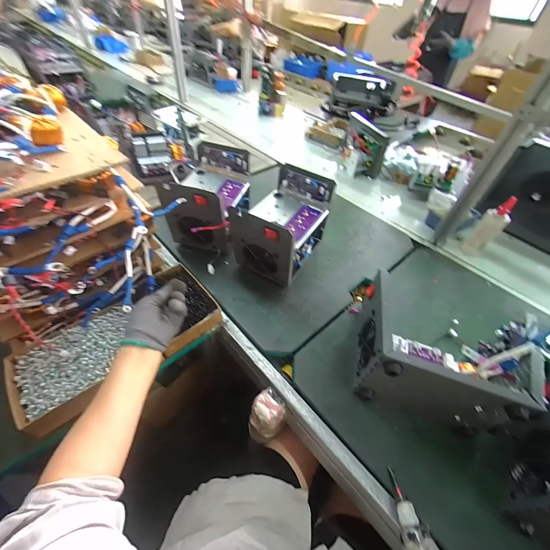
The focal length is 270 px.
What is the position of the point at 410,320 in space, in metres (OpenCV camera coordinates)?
(0.320, 0.107, 0.628)

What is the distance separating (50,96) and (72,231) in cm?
31.0

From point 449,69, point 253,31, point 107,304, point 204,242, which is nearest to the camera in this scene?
point 107,304

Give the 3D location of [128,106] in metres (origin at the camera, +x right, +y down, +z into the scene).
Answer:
(-0.581, -0.668, 1.053)

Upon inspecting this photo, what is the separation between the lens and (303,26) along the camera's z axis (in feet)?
6.643

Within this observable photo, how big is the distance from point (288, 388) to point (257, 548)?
8.74 inches

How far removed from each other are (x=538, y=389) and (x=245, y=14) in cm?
188.2

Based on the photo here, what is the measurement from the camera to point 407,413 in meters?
0.464

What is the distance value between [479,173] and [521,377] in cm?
47.3

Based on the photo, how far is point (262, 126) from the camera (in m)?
1.573

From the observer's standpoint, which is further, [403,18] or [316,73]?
[316,73]

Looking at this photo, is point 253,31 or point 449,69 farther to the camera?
point 449,69

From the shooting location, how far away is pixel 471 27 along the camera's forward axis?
5.428 ft

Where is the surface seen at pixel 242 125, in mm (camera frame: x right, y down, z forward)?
(-187, -869, 1541)

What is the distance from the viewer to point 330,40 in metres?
1.921

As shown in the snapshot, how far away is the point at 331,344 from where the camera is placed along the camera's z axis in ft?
1.741

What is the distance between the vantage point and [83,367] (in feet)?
1.495

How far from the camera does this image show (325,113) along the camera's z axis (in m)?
1.456

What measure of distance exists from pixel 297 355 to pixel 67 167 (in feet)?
1.652

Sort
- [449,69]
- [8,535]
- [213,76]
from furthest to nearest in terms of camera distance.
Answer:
[449,69], [213,76], [8,535]

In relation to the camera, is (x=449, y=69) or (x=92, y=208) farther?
(x=449, y=69)

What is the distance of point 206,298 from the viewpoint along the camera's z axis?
0.574 metres

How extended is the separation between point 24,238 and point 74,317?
0.523ft
